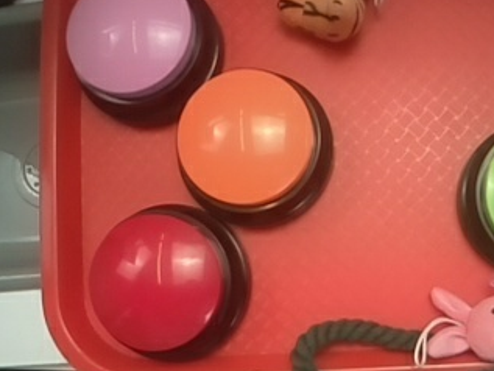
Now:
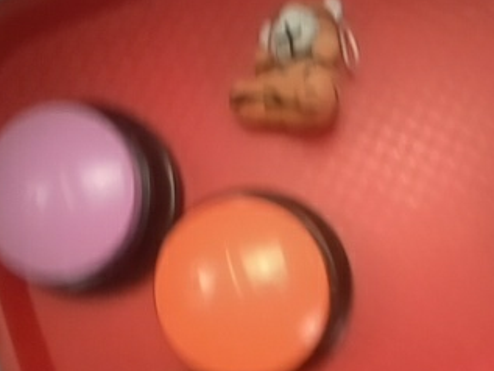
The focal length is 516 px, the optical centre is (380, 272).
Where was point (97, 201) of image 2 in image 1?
[155, 49]
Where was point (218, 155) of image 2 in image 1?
[258, 45]
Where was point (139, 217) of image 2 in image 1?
[184, 67]
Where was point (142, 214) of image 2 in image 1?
[187, 66]
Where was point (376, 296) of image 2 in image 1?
[346, 183]
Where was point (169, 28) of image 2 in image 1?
out of view
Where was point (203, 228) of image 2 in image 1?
[229, 84]
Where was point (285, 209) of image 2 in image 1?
[295, 88]
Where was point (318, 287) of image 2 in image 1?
[302, 150]
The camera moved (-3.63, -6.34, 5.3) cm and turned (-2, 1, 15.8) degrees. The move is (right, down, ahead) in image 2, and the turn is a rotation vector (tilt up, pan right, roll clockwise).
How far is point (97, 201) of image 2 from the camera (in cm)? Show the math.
Same point in image 1: (155, 49)
Lens distortion: too large to triangulate
Depth by eye ≈ 21.2 cm
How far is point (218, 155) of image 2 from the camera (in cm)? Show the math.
Same point in image 1: (258, 45)
Lens distortion: small
With the camera's turn undone = (258, 45) rotated by (2, -1, -15.8) degrees = (186, 66)
Shift in y = 66 - 155 = -89 px
Pixels from centre = 66 - 272 = -206 px
Depth = (focal length · move down - pixels from centre · move ahead) / shift = (516 · (-6.34) - (-206) · 5.3) / (-89) = (-3271.44 - (-1091.8)) / (-89) = -2179.64 / (-89) = 24.5 cm
